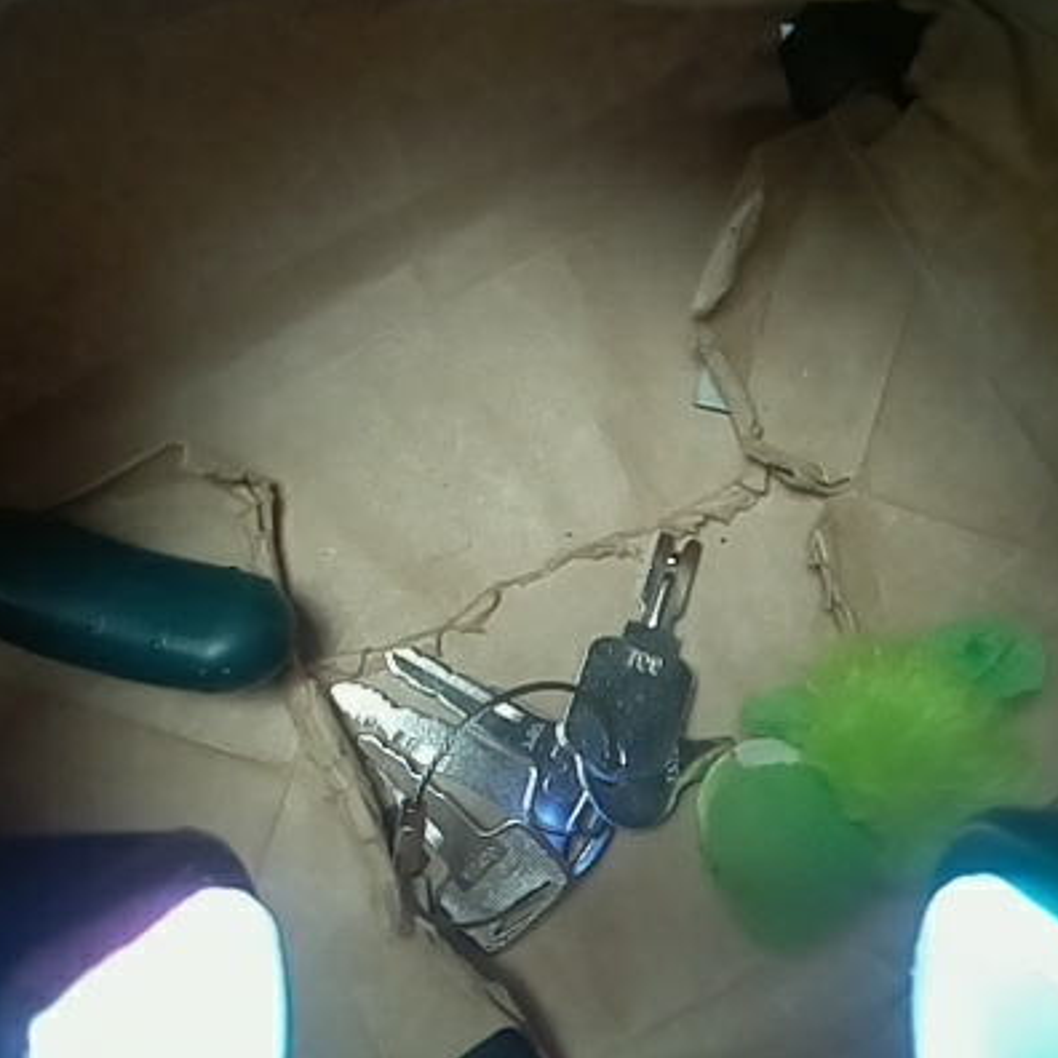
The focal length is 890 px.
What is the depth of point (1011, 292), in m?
0.175
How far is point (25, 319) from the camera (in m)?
0.158
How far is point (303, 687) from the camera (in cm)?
17.4
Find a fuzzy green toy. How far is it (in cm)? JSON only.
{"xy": [901, 741], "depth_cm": 14.6}
